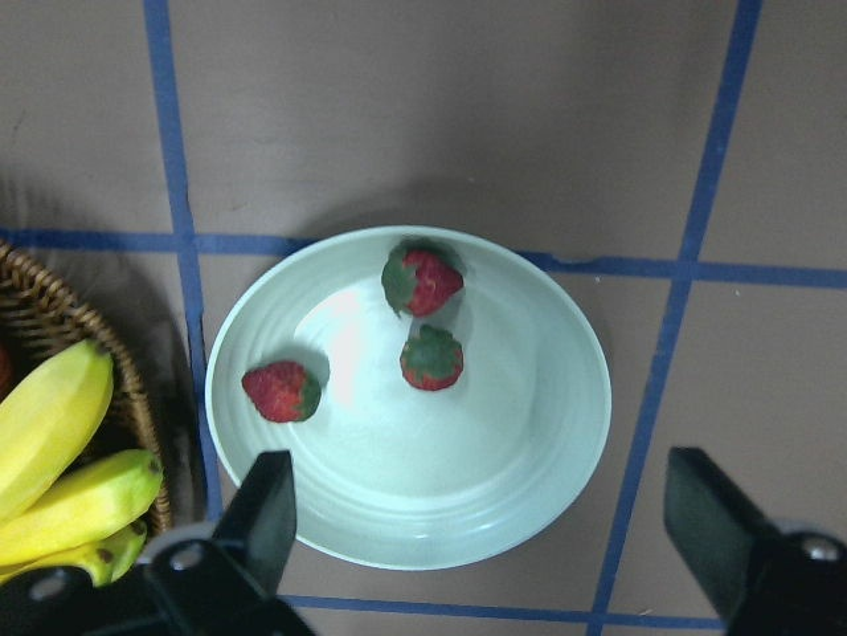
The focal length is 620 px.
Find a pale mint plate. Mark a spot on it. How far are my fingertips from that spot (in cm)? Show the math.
Where the fingertips would meet: at (478, 466), depth ≈ 15.9 cm
Pale mint plate: at (416, 480), depth ≈ 34.1 cm
Ahead = object depth - fingertip depth = 34.1 - 15.9 = 18.2 cm
Right of the fingertips ≈ -2.1 cm
Down from the fingertips ≈ 5.2 cm
Distance = √(ahead² + right² + down²) = √(18.2² + (-2.1)² + 5.2²) = 19.0 cm
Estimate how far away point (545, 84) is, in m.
0.263
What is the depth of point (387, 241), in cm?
27.3
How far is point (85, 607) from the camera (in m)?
0.094
